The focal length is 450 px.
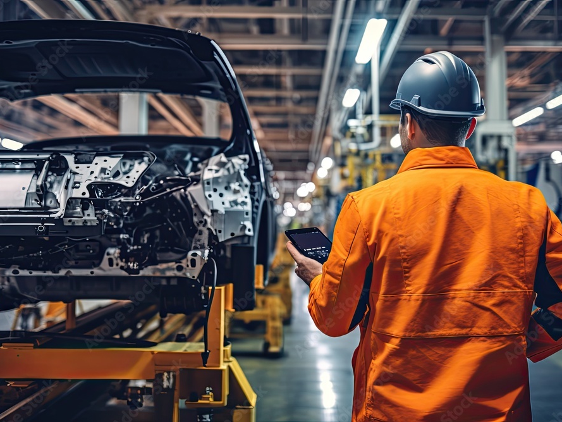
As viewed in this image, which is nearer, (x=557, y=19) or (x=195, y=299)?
(x=195, y=299)

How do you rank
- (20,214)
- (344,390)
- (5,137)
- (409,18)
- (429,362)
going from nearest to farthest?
(429,362) → (20,214) → (344,390) → (409,18) → (5,137)

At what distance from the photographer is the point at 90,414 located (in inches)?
115

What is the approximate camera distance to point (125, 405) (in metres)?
3.06

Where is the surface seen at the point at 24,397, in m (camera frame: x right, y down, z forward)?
(-1.51, 1.09, 2.65)

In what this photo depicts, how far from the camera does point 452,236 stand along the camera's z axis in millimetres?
1111

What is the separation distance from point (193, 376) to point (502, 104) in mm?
5668

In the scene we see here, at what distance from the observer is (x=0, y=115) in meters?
10.8

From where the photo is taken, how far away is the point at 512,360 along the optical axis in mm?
1098

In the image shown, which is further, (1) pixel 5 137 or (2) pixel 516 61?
(1) pixel 5 137

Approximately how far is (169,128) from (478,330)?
14690 millimetres

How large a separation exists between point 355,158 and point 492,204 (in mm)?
7071

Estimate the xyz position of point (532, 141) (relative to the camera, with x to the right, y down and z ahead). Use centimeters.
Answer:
(776, -214, 1386)

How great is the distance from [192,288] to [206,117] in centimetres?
881

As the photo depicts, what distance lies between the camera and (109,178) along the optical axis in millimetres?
2191

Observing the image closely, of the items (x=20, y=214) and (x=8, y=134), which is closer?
(x=20, y=214)

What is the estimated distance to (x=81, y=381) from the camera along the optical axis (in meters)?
3.42

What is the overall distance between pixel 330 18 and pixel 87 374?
6672 millimetres

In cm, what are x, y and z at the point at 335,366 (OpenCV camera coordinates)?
(50, 140, 406)

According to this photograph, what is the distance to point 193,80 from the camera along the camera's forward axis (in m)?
2.84

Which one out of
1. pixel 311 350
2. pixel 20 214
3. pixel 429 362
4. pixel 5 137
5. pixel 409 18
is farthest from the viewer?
pixel 5 137

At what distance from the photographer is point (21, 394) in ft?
8.47

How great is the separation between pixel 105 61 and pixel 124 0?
4151 mm
